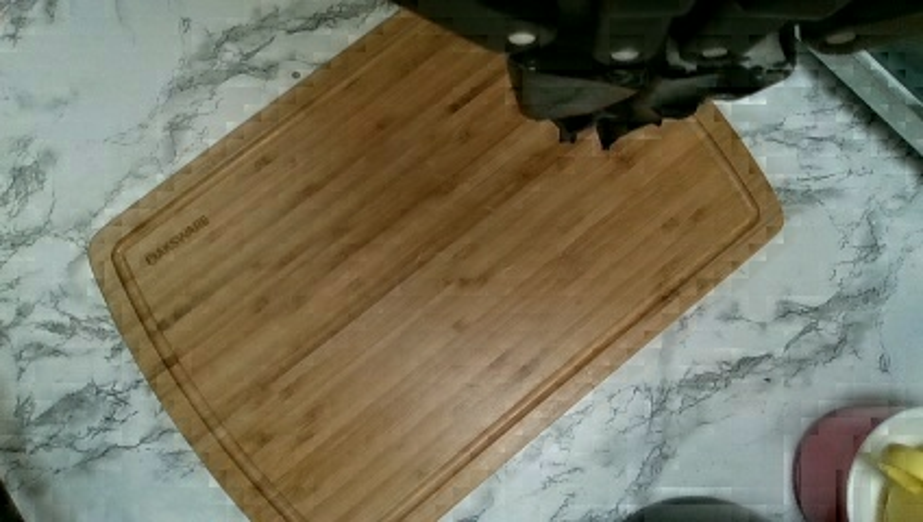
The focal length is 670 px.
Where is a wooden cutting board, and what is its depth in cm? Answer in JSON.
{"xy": [436, 283], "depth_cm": 45.5}
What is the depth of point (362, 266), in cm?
45.9
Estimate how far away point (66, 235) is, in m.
0.477
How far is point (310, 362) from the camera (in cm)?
44.6
